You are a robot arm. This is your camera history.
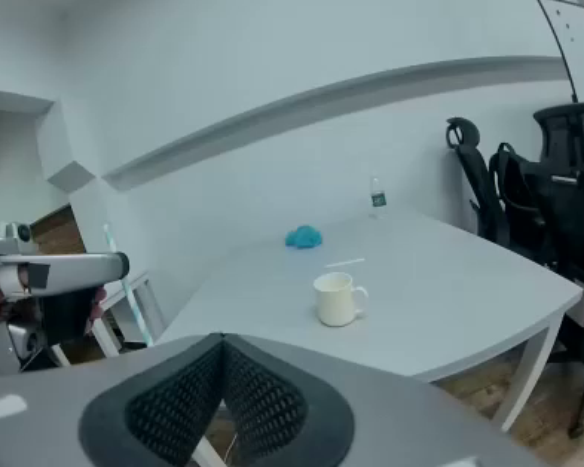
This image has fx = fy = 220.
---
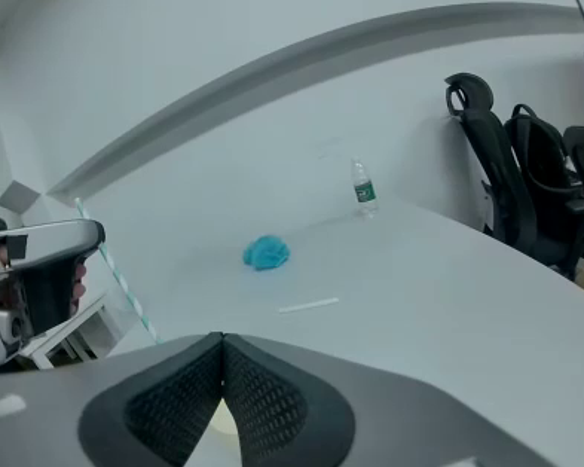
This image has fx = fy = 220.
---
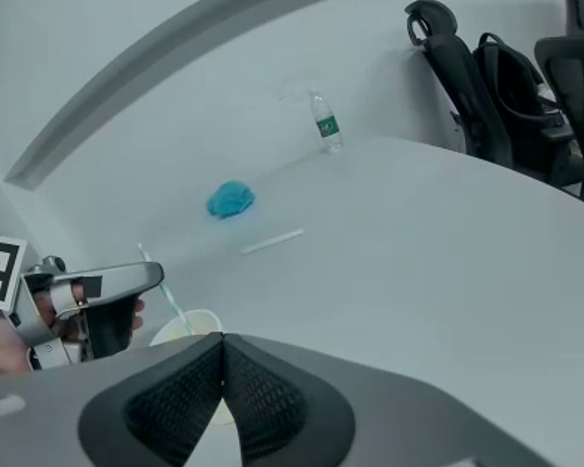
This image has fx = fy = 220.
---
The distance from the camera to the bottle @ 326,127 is 735 mm.
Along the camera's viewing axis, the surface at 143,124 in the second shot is 849 mm out.
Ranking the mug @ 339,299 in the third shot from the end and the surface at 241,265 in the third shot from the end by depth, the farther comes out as the surface at 241,265 in the third shot from the end.
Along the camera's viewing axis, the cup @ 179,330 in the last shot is 199 mm out.
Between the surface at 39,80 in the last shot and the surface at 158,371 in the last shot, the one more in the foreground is the surface at 158,371 in the last shot.
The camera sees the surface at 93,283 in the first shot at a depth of 128 mm.
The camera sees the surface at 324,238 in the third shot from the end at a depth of 1091 mm.
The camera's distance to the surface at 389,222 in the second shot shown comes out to 760 mm.
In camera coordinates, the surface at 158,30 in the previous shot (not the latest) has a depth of 698 mm.
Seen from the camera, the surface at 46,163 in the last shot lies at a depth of 754 mm.
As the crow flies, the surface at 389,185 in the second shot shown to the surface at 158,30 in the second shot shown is 1342 mm.
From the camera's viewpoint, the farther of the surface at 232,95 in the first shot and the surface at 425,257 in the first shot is the surface at 232,95 in the first shot.
